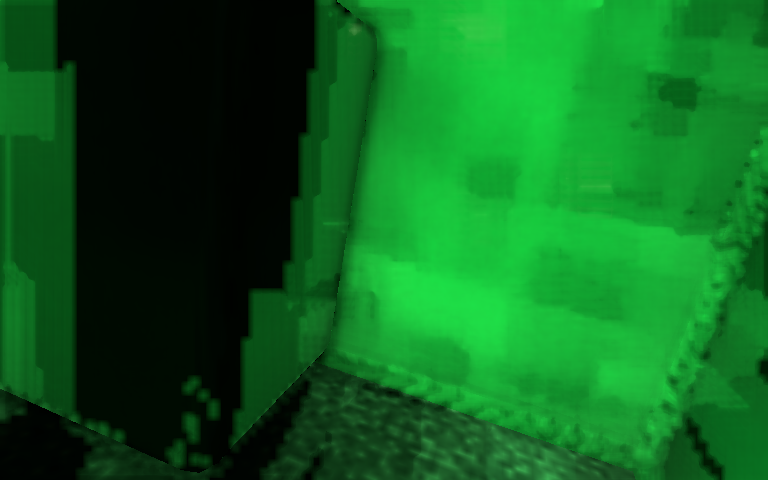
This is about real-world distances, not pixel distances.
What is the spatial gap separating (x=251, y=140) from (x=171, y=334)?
5.8 centimetres

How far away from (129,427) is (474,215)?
0.460 feet

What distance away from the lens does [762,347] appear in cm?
12.8

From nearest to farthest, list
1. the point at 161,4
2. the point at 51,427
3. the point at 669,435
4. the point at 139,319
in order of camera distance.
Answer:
the point at 161,4
the point at 139,319
the point at 51,427
the point at 669,435

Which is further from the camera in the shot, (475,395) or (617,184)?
(475,395)

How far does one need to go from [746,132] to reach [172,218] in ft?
0.595

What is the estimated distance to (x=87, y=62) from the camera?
0.359ft

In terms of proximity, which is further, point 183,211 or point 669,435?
point 669,435

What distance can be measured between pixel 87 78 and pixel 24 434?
113 millimetres

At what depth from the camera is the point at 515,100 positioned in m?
0.165

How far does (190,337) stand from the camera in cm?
11.8

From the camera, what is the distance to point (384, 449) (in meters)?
0.160

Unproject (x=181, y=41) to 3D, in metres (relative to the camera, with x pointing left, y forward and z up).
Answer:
(0.047, 0.100, 0.046)

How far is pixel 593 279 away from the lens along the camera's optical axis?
6.67 inches

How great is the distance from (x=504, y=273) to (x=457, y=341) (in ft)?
0.123

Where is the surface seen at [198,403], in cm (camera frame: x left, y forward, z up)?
(5.3, 12.3, -4.6)

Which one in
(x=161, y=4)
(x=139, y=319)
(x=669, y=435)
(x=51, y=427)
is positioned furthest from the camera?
(x=669, y=435)

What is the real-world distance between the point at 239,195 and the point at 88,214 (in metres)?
0.045

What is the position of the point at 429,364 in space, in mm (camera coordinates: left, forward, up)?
(-21, 198, -57)

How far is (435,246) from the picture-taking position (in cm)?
18.6

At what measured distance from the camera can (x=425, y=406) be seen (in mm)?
189

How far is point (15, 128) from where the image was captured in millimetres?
121
